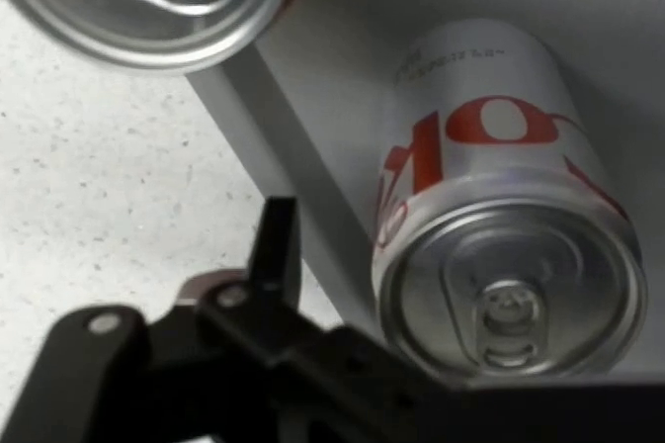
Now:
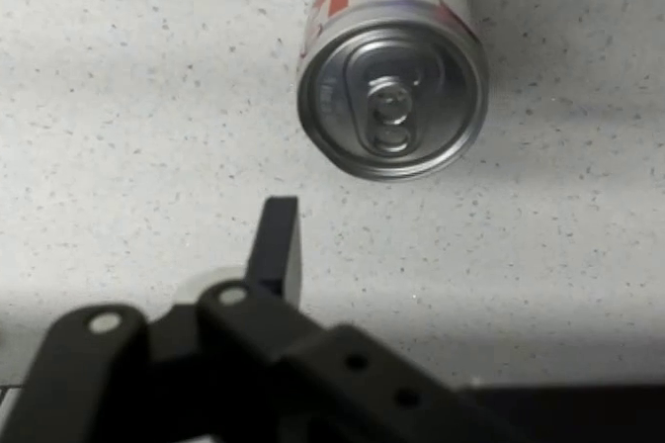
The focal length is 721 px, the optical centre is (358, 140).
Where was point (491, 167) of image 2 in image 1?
hidden
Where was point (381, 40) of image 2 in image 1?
moved
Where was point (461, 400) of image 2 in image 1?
on the gripper
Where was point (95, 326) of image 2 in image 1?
on the gripper
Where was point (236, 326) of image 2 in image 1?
on the gripper
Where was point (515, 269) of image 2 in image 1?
hidden
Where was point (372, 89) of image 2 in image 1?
moved
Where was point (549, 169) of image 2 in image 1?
hidden
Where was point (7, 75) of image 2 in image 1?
out of view
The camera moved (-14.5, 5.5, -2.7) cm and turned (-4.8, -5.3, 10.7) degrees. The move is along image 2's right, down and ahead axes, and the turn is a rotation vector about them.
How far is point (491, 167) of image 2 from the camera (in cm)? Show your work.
Match in image 1: hidden, so can't triangulate
Depth by eye ≈ 34.5 cm
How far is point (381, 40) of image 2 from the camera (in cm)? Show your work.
Match in image 1: it moved, so can't triangulate
Depth by eye ≈ 19.5 cm
